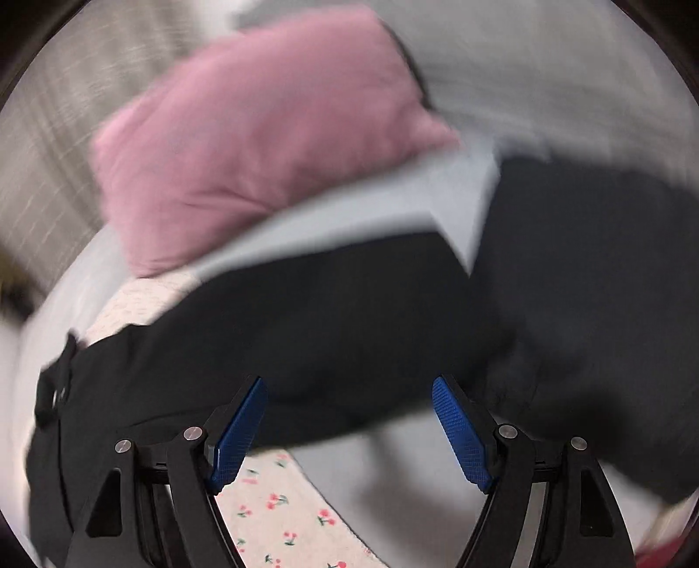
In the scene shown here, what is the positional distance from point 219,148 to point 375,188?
19.7cm

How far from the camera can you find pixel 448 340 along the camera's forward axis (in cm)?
16.3

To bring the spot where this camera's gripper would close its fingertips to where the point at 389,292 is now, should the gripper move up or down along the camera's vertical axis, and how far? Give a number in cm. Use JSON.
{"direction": "up", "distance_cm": 4.4}

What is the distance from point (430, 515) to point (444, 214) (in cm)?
25.3

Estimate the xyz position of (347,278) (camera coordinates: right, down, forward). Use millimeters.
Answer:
(-3, -19, 215)

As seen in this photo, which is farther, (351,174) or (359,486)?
(351,174)

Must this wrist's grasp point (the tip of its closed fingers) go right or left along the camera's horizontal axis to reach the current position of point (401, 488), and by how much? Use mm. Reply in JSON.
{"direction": "right", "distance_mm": 29}

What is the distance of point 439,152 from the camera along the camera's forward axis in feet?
1.061

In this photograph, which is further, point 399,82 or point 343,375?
point 399,82

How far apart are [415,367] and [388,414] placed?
35 millimetres

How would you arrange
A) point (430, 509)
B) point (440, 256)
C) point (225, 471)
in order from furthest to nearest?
point (440, 256) → point (430, 509) → point (225, 471)

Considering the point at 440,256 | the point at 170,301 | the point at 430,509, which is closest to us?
the point at 430,509

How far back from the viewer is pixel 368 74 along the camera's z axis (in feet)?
0.872

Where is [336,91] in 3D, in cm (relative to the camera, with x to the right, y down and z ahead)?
(-1.9, -26.0, 25.6)

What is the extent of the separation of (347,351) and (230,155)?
26.3 centimetres

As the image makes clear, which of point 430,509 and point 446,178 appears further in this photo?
point 446,178

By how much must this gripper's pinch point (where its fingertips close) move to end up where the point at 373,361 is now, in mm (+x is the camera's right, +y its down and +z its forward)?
(13, 2, 40)

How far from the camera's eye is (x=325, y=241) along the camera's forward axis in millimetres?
258

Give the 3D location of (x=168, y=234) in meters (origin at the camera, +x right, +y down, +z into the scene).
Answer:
(-0.236, -0.087, 0.280)

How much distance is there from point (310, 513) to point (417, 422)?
0.092m

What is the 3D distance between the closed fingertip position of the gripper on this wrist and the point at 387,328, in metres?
0.058

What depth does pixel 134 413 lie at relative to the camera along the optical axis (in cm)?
18.5

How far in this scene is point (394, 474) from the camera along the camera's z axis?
0.451 feet

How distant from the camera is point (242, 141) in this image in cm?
25.6

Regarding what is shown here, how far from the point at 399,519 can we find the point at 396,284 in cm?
16.5

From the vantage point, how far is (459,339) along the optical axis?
0.530 feet

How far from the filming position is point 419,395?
0.510 ft
